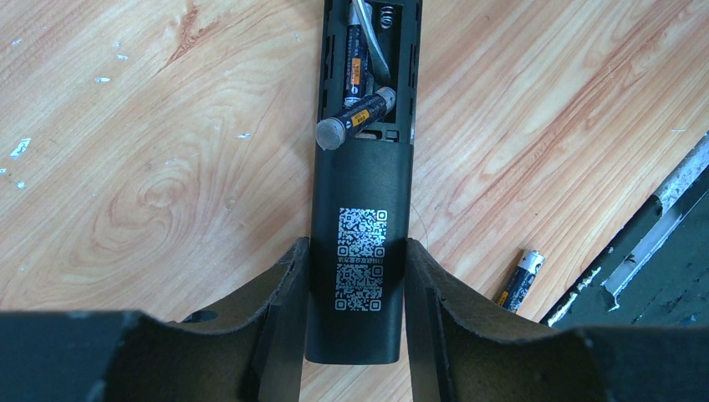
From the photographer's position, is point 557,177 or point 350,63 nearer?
point 350,63

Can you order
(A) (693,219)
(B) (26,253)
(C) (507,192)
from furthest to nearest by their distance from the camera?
1. (A) (693,219)
2. (C) (507,192)
3. (B) (26,253)

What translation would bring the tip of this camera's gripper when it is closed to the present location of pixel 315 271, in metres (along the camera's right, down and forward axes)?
(-0.016, 0.008, -0.012)

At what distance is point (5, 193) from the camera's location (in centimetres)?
13.0

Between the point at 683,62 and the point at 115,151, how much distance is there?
10.66 inches

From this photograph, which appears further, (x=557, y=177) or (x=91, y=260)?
(x=557, y=177)

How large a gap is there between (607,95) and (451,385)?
0.578 feet

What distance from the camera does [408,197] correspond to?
14.5 cm

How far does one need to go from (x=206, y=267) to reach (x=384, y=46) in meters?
0.113

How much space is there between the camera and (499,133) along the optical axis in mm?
168

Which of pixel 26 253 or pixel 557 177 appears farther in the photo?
pixel 557 177

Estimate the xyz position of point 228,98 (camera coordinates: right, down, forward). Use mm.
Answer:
(-53, -42, 143)

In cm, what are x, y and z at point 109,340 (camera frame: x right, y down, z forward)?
(-2.3, 1.2, 3.2)

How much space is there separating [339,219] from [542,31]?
0.131 meters

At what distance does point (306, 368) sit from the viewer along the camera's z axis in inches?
6.19

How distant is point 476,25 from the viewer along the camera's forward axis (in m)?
0.162

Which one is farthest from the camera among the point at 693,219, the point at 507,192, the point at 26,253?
the point at 693,219

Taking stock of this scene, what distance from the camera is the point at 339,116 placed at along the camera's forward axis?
0.124 meters

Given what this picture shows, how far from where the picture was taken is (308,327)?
0.452 ft

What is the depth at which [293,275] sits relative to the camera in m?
0.103

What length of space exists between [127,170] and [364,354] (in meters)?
0.115

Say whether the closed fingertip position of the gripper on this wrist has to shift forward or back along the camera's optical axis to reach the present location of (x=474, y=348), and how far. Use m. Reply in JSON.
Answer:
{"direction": "back", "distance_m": 0.094}

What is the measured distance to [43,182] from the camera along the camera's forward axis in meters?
0.132

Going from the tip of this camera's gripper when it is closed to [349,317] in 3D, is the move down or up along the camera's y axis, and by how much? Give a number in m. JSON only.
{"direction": "down", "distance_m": 0.025}

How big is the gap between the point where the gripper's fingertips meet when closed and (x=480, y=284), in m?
0.065

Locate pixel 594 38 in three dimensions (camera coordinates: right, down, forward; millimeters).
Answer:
(114, -81, 174)

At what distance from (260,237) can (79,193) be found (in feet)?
0.226
